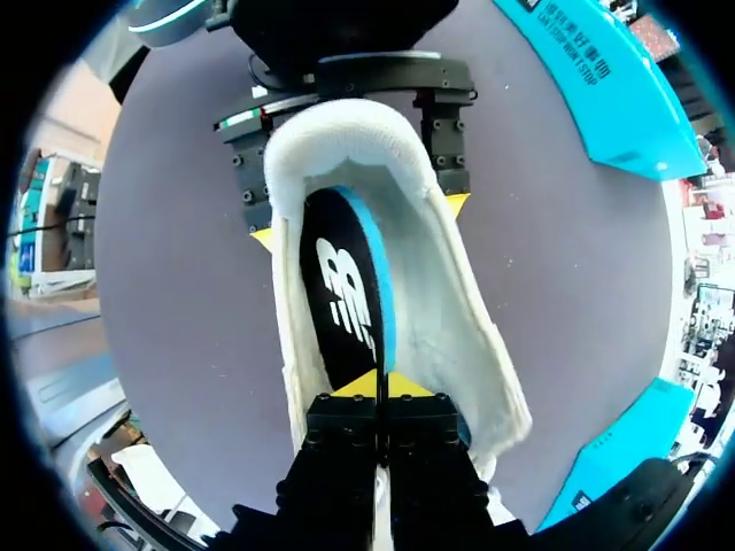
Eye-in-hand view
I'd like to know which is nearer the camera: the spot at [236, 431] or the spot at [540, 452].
spot at [236, 431]
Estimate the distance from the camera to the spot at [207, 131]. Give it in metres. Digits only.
0.15
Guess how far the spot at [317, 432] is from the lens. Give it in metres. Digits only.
0.07
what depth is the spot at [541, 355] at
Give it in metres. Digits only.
0.19
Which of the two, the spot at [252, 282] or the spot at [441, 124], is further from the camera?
spot at [252, 282]
